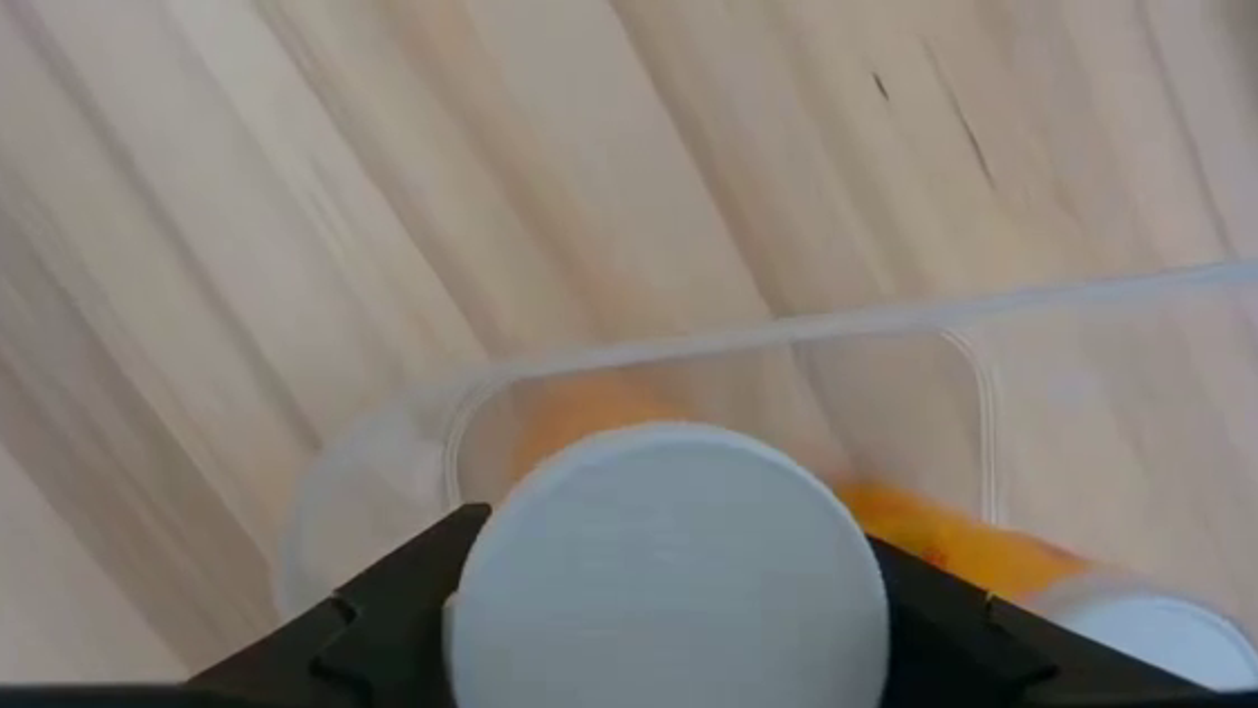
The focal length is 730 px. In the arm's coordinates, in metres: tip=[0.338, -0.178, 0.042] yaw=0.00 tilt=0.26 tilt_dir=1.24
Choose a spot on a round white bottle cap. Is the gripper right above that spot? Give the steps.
Round white bottle cap: at (665, 610)
Spot straight below the gripper: (646, 533)
Offset right in the image: about -0.004 m
Offset up in the image: about 0.002 m
Image right, in the arm's axes = (cos(yaw), sin(yaw)) = (cos(0.00), sin(0.00)) = (1.000, 0.000)
Image up, in the arm's axes = (-sin(yaw), cos(yaw)) = (0.000, 1.000)
Move = offset right * image right + offset up * image up = -0.004 * (1.000, 0.000) + 0.002 * (0.000, 1.000) = (-0.004, 0.002) m
Goal = tip + move = (0.338, -0.178) + (-0.004, 0.002) = (0.334, -0.176) m
Distance to move = sqrt((-0.004)^2 + 0.002^2) = 0.004 m
Lined up (within 0.02 m)? 0.004 < 0.02, so yes
